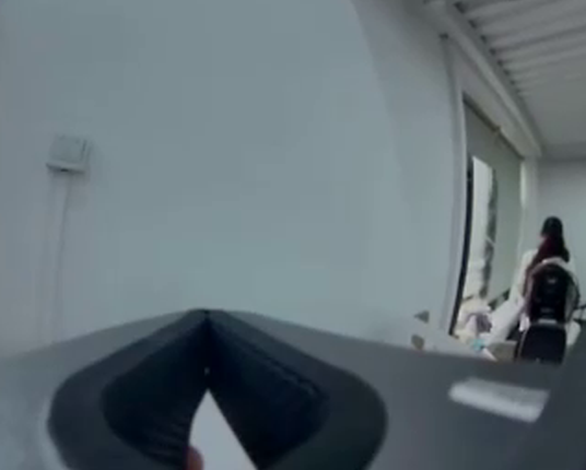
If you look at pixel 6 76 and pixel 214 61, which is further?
pixel 214 61

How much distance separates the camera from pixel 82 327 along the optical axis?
0.534 meters

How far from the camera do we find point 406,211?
1.393m

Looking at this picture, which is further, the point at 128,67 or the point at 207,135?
the point at 207,135

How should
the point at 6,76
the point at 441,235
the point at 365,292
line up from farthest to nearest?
the point at 441,235, the point at 365,292, the point at 6,76

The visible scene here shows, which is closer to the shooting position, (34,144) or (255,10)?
(34,144)

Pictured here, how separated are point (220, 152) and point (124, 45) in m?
0.384

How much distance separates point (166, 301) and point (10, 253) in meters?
0.403

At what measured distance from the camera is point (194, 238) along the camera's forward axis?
2.281ft

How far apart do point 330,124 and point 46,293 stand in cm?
101.5

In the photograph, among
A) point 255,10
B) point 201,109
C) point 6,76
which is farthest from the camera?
point 255,10

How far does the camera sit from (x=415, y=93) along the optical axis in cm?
140.6

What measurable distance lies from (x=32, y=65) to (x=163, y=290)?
0.651 metres

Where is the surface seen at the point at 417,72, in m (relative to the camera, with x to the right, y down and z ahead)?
(0.745, -0.844, 1.427)

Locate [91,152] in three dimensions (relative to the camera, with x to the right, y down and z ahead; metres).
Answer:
(-0.446, -0.179, 0.491)

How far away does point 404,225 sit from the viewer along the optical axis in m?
1.393

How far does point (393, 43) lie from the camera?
125.8 centimetres

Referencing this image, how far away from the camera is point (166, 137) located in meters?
0.605

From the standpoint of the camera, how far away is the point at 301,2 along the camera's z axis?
84.3 cm

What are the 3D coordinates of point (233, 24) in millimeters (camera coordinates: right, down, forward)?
(-138, -626, 677)

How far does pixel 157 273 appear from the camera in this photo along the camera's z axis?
64.3cm

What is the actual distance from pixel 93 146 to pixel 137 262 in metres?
0.305

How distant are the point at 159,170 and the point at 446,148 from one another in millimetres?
1738
